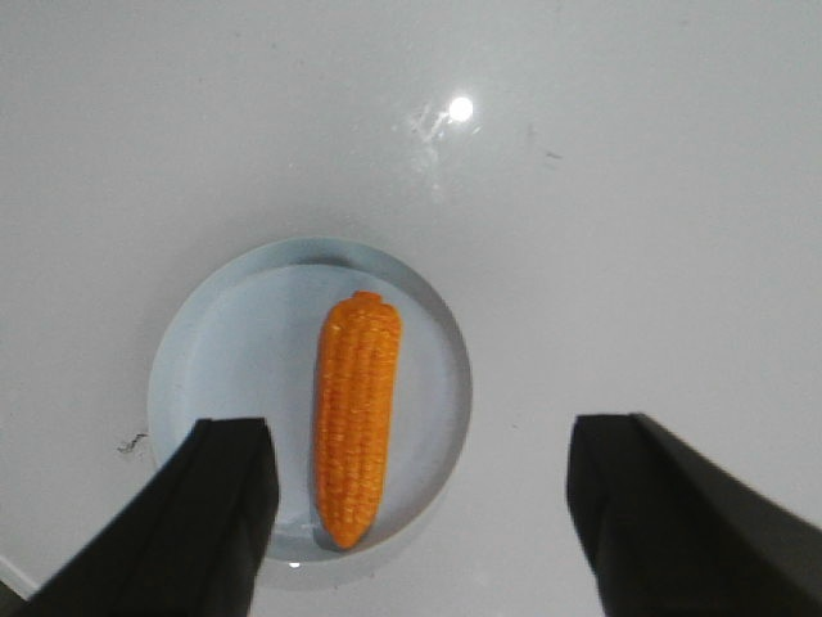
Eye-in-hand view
**The corn at (364, 327) — how long is it? A rough figure will do.**
Looks like 14 cm.

**Looking at the corn at (364, 327), how wide is it? A rough figure will do.**
It measures about 4 cm.

**Depth reading at the corn at (364, 327)? A rough figure will do.**
Its depth is about 34 cm.

**From this vantage point, how far off is the plate at (238, 347)? A rough figure will do.**
It's roughly 38 cm from the lens.

